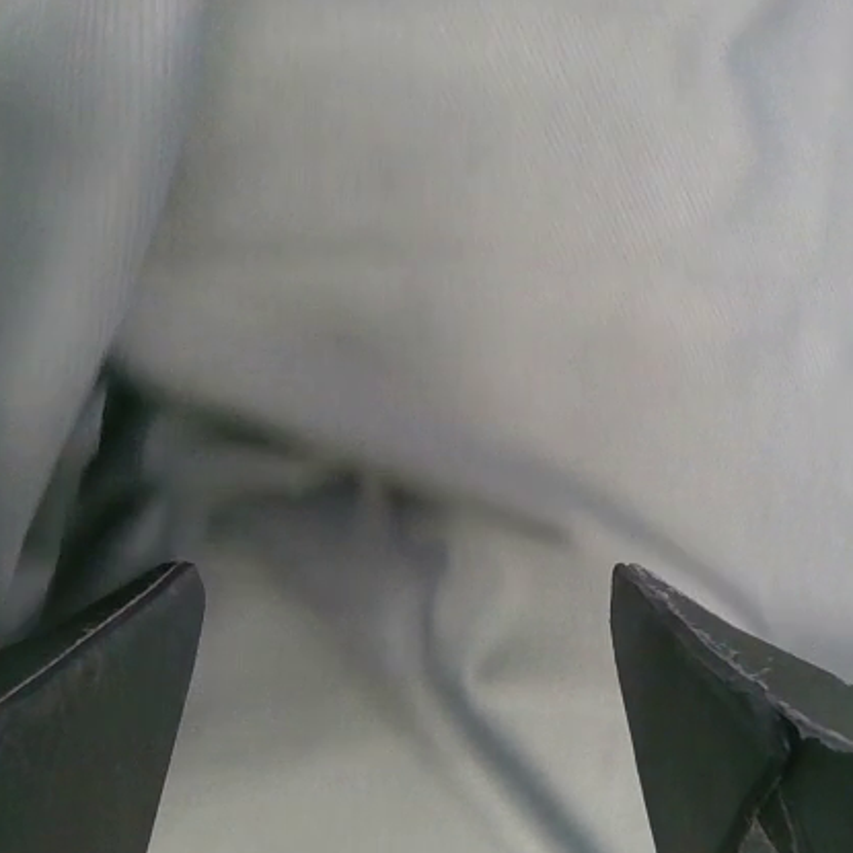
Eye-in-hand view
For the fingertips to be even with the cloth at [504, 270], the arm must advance 6 centimetres.
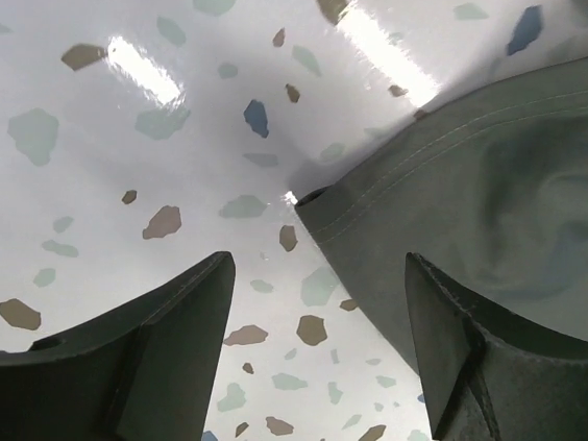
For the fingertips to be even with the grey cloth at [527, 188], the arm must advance 5 centimetres.
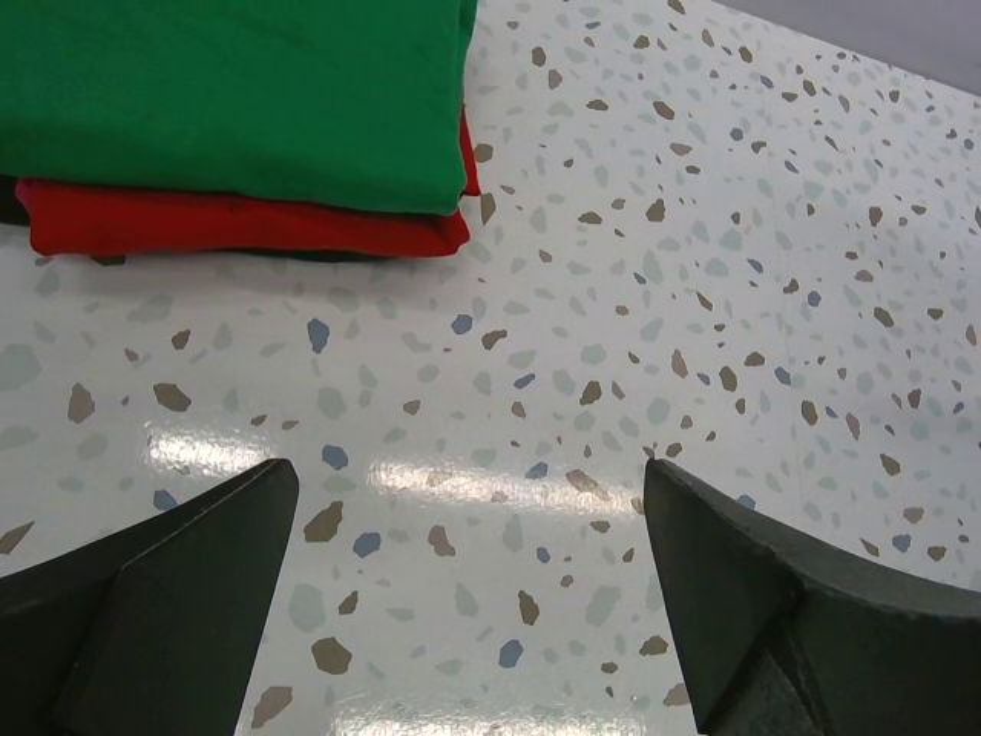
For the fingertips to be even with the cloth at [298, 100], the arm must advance 21 centimetres.
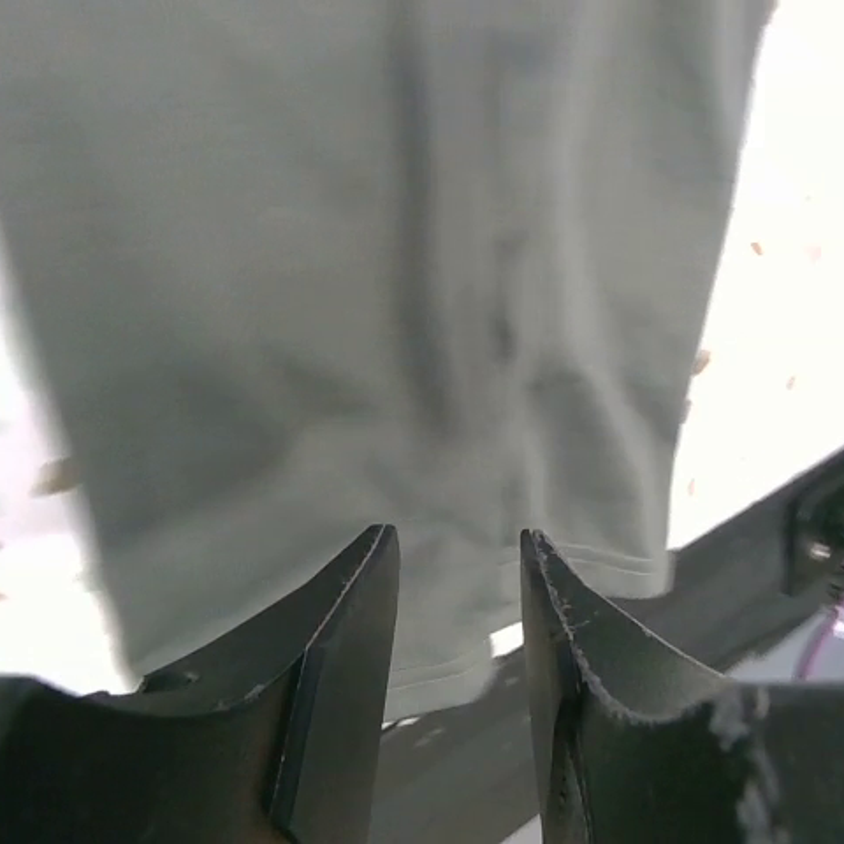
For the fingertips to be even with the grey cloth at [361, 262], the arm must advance 7 centimetres.
